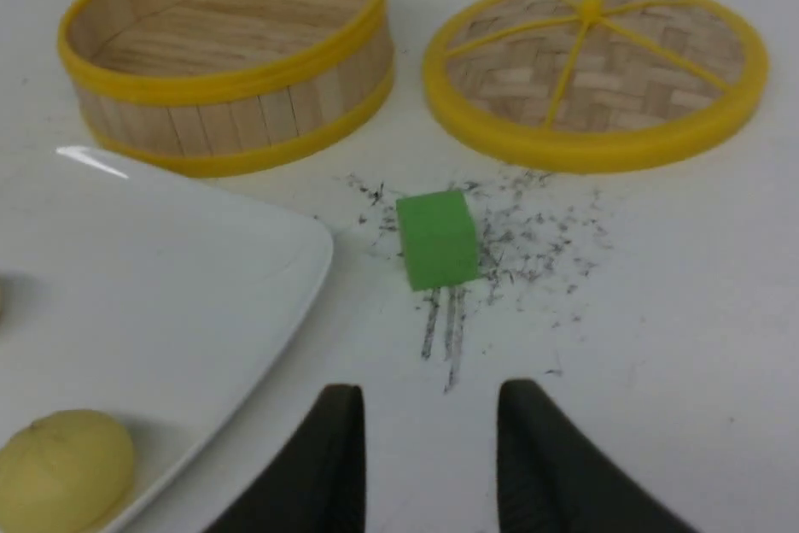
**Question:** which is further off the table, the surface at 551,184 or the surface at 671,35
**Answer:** surface at 671,35

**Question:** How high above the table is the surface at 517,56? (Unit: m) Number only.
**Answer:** 0.029

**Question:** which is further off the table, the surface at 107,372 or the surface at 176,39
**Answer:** surface at 176,39

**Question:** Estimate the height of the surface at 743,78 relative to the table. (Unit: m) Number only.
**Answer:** 0.019

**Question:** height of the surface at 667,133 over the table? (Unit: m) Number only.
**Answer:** 0.017

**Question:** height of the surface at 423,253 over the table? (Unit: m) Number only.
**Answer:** 0.023

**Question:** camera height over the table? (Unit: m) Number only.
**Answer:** 0.281

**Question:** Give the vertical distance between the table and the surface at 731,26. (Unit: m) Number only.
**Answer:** 0.025

